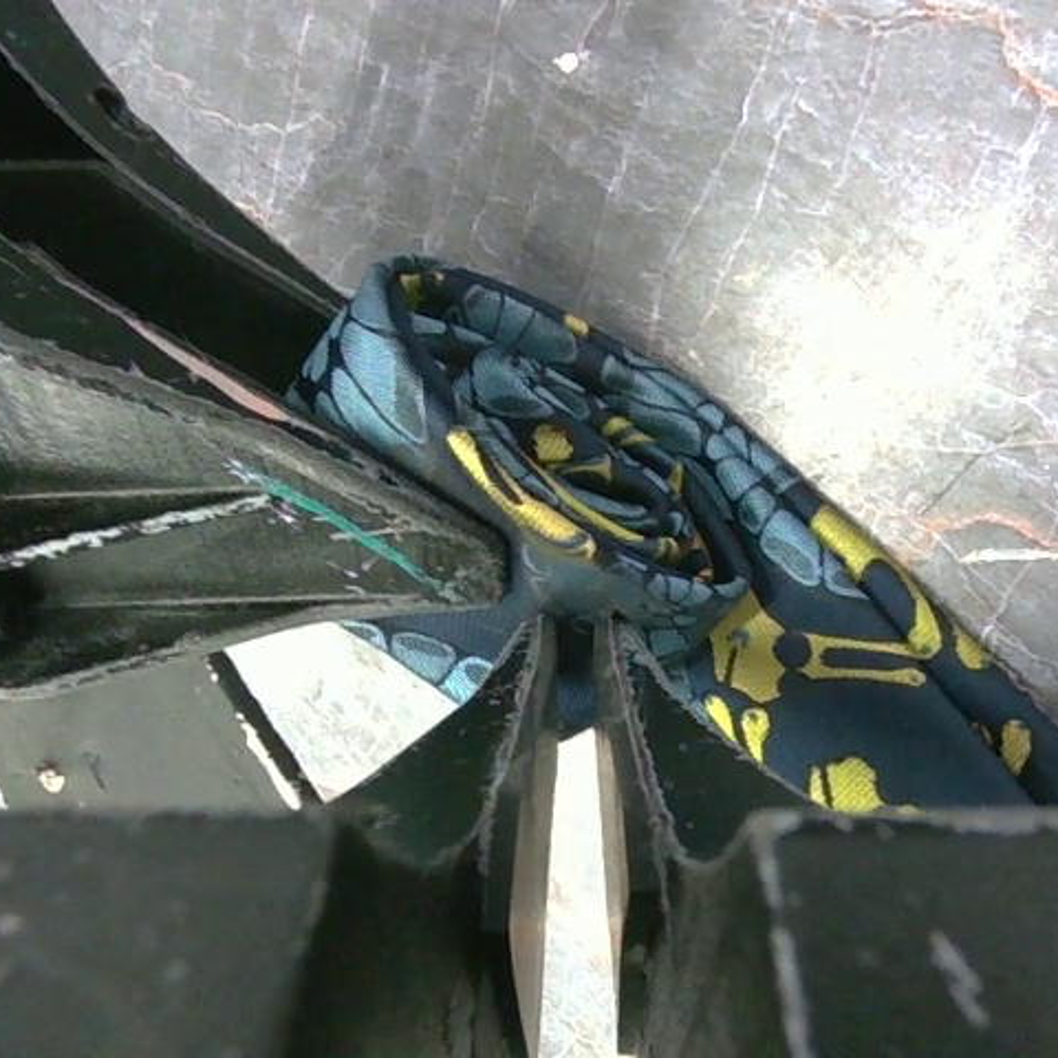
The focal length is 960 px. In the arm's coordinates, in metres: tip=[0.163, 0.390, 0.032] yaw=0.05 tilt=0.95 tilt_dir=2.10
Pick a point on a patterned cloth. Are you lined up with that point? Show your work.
Patterned cloth: at (671, 530)
Going straight down, the gripper lands at: (575, 639)
Error right in the picture ≈ 0.015 m
Error up in the picture ≈ 0.017 m
Picture right, in the arm's axes = (cos(yaw), sin(yaw)) = (cos(0.05), sin(0.05)) = (0.999, 0.050)
Picture up, in the arm's axes = (-sin(yaw), cos(yaw)) = (-0.050, 0.999)
Move = error right × picture right + error up × picture up = 0.015 × (0.999, 0.050) + 0.017 × (-0.050, 0.999) = (0.014, 0.018) m
Target = tip + move = (0.163, 0.390) + (0.014, 0.018) = (0.177, 0.408) m
Length of the move = √(0.014² + 0.018²) = 0.023 m
Lined up (within 0.02 m)? 0.023 ≥ 0.02, so no
